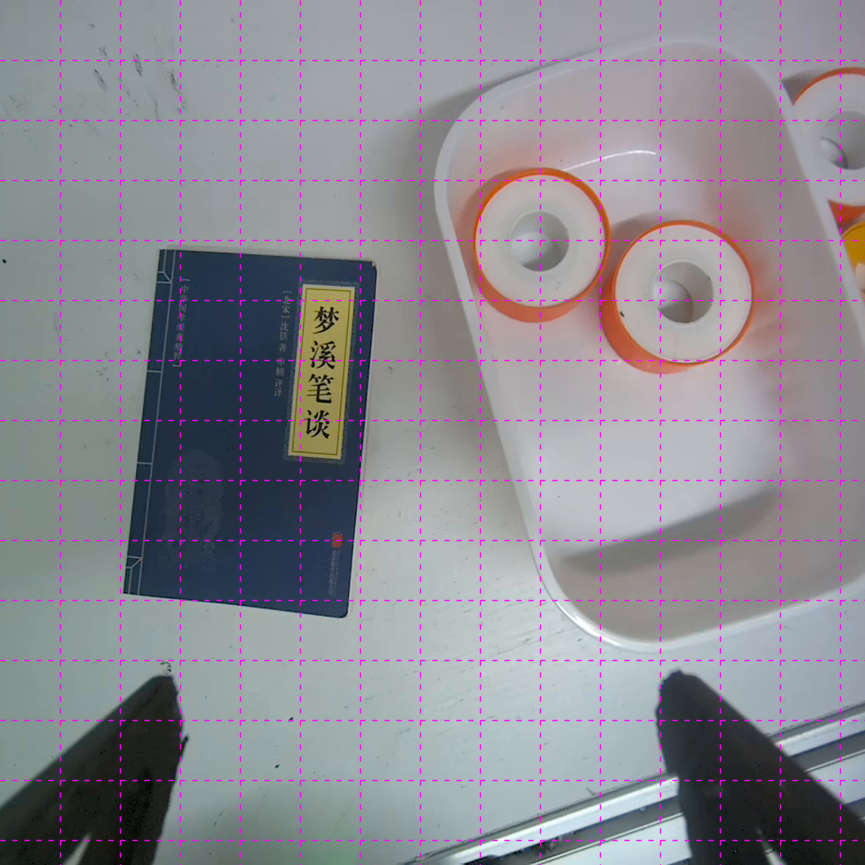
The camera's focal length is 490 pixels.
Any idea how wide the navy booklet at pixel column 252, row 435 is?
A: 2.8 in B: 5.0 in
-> B
